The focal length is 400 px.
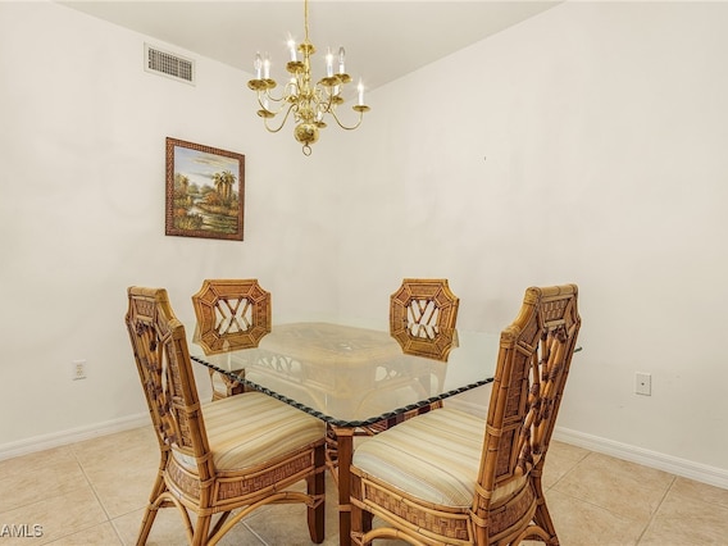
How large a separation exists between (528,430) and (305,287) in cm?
287

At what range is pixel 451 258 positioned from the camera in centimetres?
309

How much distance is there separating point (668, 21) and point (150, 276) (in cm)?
351

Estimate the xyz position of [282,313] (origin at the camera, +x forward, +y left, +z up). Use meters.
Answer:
(3.08, 0.63, -0.31)

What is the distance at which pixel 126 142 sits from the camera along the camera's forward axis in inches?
107

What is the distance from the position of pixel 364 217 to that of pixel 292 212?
2.20 ft

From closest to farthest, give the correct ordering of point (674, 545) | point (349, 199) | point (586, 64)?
point (674, 545) → point (586, 64) → point (349, 199)

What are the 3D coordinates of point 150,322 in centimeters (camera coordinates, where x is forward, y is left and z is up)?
(120, 65, -15)

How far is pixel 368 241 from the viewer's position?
3715 millimetres

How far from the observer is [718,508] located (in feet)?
5.84

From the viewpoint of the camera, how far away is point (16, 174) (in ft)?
7.56

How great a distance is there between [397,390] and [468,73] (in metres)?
2.63

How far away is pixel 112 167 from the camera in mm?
2653

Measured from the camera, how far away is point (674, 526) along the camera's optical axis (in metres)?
1.66

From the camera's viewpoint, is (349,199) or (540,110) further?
(349,199)

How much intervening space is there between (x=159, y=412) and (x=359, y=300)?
2.56 meters

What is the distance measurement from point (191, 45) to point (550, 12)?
8.19 ft

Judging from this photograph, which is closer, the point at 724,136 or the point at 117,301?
the point at 724,136

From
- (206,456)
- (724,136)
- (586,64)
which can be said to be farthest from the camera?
(586,64)

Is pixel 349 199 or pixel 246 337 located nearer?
pixel 246 337

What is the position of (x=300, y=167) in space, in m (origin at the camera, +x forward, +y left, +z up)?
(3.72, 0.60, 0.99)

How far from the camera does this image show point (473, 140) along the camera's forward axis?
2.96m

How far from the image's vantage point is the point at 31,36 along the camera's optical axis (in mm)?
2345
